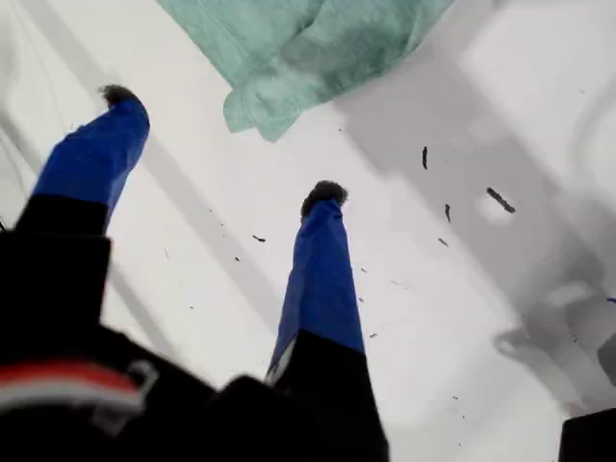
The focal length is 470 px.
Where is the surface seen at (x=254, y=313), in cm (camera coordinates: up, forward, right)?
(-5.7, 33.0, -3.5)

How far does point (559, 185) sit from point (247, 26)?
16.9 centimetres

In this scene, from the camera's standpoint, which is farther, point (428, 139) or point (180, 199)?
point (180, 199)

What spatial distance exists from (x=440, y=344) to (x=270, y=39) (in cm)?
18.2

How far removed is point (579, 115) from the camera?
17.8 cm

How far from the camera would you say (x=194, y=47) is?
274mm

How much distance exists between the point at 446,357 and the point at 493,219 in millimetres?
85

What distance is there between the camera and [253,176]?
0.938 ft

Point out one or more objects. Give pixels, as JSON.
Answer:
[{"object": "tshirt", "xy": [308, 48]}]

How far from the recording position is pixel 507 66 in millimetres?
184

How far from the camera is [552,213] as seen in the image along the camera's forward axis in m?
0.196

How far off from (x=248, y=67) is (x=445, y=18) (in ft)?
0.365

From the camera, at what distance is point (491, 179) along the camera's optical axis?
204mm

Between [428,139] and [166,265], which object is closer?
[428,139]

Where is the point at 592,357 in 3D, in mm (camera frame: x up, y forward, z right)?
(-56, 212, 127)

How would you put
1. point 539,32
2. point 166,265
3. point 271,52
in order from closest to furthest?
point 539,32 → point 271,52 → point 166,265

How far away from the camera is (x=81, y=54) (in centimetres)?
34.4

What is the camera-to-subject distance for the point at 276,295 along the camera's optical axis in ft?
1.014
